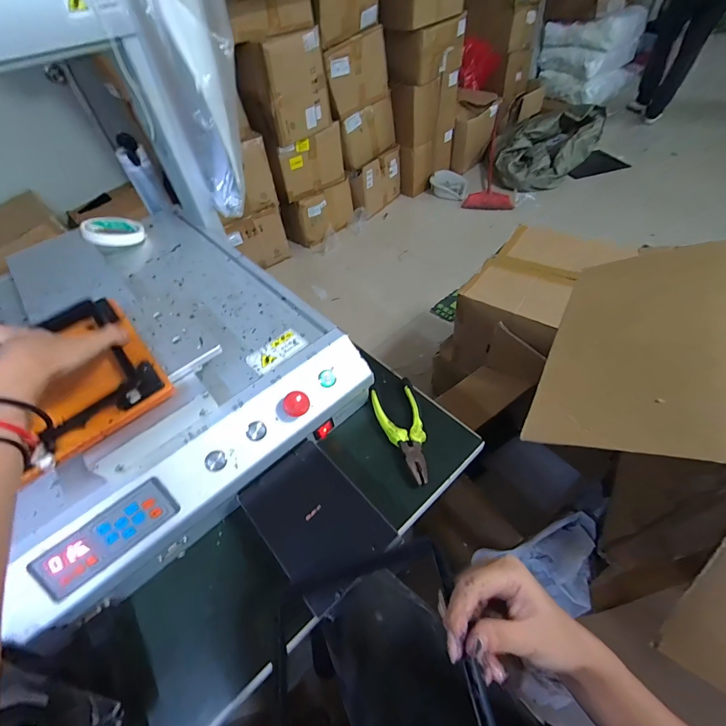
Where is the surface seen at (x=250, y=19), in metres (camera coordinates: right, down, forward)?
(-0.430, -1.307, 1.368)

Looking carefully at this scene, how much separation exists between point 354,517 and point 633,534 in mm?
362

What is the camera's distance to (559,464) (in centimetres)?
81.8

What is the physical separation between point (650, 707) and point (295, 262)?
2089mm

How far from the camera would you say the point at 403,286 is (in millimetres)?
1910

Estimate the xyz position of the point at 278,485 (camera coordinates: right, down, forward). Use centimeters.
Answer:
(-9.4, 13.7, 40.1)

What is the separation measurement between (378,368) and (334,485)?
0.214 meters

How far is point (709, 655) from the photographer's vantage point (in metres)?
0.311

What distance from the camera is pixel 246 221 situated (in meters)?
1.881

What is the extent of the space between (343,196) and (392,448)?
2037 mm

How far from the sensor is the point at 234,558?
395 millimetres

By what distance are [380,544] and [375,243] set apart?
200.8 cm

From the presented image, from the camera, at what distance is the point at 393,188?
2.387 meters

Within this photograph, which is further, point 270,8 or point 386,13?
point 386,13

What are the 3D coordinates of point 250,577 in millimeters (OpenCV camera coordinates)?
(-117, 223, 373)

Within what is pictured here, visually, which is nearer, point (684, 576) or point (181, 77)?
point (684, 576)

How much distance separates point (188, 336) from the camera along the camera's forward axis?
1.341ft

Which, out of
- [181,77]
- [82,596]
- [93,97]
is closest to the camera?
[82,596]

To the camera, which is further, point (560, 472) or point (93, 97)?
point (93, 97)

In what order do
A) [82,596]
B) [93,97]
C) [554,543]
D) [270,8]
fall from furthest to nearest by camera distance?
[93,97], [270,8], [554,543], [82,596]

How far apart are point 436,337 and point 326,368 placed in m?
1.283

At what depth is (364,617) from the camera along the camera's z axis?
49.8 cm

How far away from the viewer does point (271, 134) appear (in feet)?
5.477
